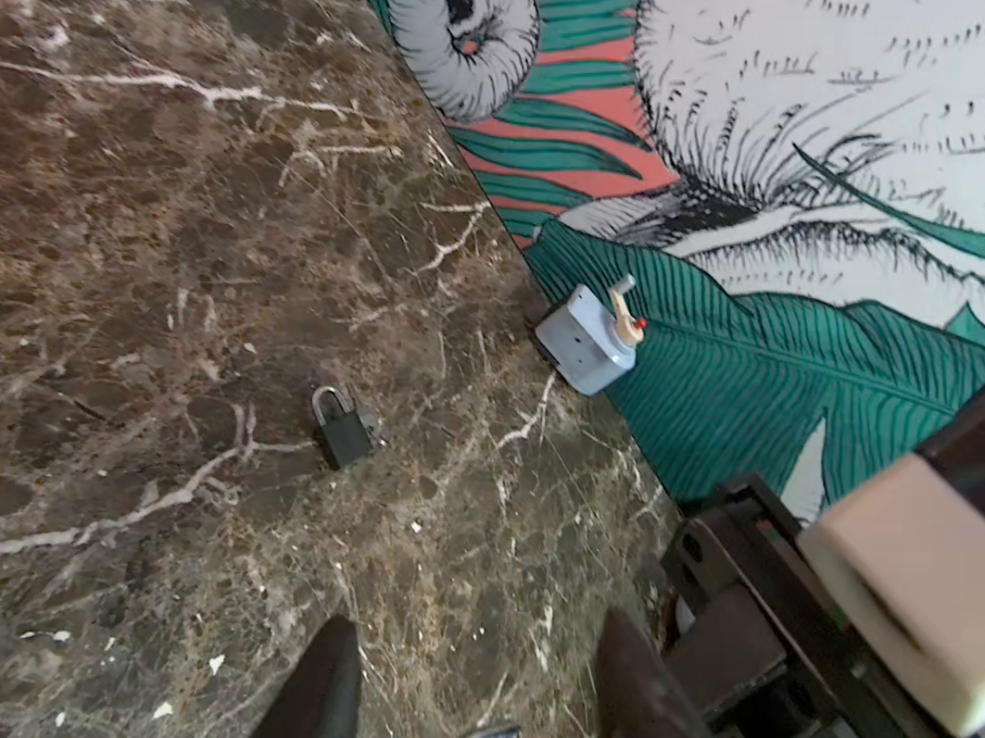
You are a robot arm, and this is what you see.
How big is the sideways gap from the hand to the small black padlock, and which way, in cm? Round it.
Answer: 8 left
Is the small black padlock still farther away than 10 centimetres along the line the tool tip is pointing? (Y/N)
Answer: Y
